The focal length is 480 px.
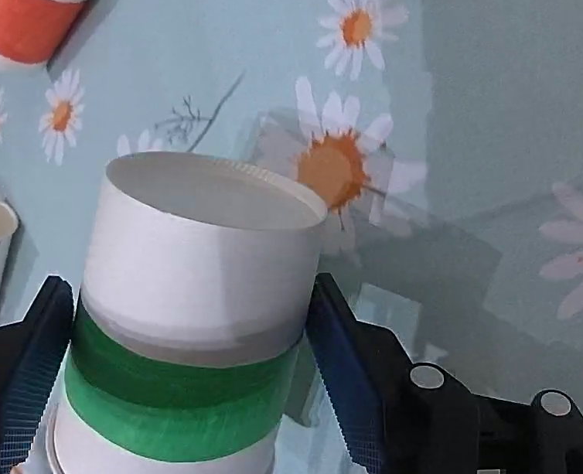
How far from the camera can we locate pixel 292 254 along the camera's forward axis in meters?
0.100

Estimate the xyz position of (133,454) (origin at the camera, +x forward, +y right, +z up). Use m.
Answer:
(0.101, -0.034, -0.053)

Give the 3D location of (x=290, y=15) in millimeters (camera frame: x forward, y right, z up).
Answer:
(173, 2, 86)

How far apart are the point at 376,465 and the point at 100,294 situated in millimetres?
66

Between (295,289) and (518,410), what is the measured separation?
0.184ft

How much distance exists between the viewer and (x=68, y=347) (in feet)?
0.365

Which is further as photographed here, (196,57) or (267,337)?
(196,57)

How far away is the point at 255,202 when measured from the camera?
4.16 inches

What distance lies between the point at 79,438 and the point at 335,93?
0.449 feet

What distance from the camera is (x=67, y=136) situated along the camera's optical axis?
0.263 metres

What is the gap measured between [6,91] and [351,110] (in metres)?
0.312

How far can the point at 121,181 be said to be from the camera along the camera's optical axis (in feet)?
0.312

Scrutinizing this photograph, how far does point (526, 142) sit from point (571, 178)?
18 millimetres

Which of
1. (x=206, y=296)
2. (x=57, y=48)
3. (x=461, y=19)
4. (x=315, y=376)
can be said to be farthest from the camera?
(x=57, y=48)

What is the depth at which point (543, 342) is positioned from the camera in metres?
0.124

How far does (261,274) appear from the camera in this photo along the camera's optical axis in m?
0.095

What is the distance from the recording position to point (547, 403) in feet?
0.265

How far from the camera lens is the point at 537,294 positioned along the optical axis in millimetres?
126

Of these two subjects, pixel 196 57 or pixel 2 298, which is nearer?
pixel 196 57

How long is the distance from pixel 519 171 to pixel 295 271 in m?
0.076

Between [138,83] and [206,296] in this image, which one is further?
[138,83]

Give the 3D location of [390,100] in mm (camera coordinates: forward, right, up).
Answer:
(152, 34, 44)

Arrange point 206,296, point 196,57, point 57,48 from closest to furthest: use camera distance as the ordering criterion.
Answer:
point 206,296
point 196,57
point 57,48
